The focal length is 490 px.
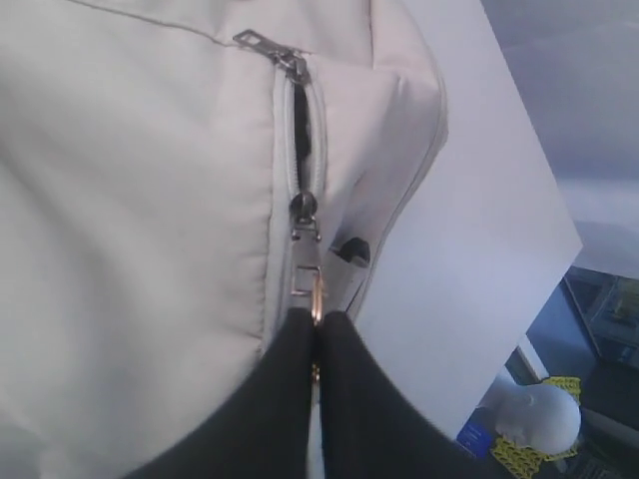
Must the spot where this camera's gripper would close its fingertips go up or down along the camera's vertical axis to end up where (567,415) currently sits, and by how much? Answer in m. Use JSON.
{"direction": "down", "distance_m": 0.491}

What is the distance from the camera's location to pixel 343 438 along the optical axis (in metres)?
0.071

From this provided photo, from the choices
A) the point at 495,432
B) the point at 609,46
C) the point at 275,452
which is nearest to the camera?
the point at 275,452

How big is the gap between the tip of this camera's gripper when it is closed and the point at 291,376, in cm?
3.4

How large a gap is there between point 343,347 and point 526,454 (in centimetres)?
186.9

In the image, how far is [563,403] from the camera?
1340 millimetres

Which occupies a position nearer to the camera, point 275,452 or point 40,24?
point 275,452

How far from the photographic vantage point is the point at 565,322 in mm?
1874

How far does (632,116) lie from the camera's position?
1.793 ft

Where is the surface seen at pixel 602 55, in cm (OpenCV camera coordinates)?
(29.6, -17.1, 51.8)

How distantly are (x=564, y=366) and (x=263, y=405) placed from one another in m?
2.122

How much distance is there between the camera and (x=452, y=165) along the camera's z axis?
0.486m

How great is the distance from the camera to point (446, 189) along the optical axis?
48.6 centimetres

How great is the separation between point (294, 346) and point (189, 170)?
0.135 meters

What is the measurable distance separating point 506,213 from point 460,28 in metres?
0.201

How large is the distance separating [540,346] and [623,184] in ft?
4.417

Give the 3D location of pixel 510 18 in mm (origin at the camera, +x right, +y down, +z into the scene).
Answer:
(209, -219, 541)

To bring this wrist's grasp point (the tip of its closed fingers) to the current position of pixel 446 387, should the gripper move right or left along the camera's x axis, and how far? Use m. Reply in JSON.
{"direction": "right", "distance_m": 0.136}

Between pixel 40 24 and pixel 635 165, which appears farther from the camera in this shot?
pixel 635 165

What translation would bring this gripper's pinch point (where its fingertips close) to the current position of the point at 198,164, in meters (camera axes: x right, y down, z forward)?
(-0.051, -0.056, 0.092)

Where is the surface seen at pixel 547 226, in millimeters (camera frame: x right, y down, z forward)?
(271, 8, 586)

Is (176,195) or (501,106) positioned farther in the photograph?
(501,106)

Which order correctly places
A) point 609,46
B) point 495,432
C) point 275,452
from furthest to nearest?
point 495,432 > point 609,46 > point 275,452

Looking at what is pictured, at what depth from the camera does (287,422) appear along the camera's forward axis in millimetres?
74

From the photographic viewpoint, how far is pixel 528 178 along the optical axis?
1.815 feet

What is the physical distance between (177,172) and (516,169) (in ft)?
1.413

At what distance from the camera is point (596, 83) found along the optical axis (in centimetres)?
54.4
